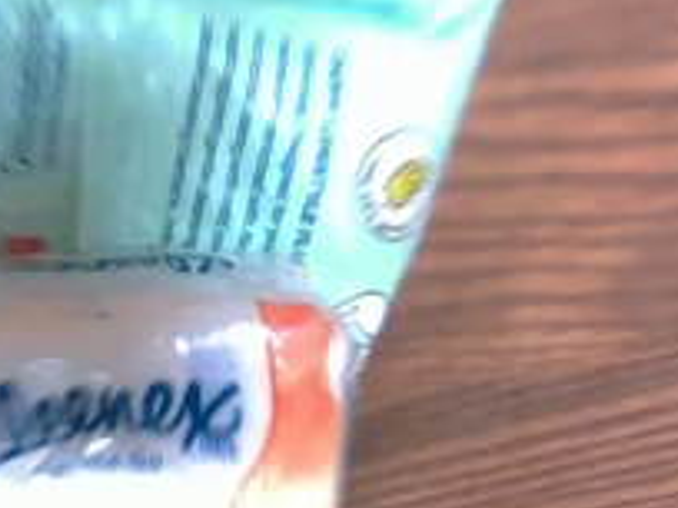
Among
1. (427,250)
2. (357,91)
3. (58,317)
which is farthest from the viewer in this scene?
(427,250)

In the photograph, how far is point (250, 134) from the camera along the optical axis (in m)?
0.121

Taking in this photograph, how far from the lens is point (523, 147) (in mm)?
258

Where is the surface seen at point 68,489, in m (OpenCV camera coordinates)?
(-0.026, 0.023, 0.102)

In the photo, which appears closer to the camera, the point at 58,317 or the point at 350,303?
the point at 58,317

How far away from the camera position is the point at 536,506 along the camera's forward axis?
27.5cm

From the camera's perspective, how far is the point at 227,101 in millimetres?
120

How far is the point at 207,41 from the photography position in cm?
11.9

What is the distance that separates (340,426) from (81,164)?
0.130 ft

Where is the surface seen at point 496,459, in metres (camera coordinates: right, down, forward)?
(0.035, 0.049, 0.270)

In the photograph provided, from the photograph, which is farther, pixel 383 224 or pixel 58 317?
pixel 383 224

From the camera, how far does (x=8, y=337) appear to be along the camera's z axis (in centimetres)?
9.8

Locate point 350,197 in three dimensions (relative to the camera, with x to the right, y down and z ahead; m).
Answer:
(0.001, -0.006, 0.124)

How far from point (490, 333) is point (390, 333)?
24mm

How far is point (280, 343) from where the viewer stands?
0.345 ft

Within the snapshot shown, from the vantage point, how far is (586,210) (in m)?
0.265

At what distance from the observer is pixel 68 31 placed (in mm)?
114

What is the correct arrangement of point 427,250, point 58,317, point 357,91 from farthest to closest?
1. point 427,250
2. point 357,91
3. point 58,317

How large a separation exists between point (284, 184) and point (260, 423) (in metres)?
0.029

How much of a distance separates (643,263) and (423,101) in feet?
0.513

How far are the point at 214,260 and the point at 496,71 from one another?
148 millimetres

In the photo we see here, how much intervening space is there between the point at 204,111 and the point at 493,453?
170 millimetres

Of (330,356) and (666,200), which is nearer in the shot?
(330,356)
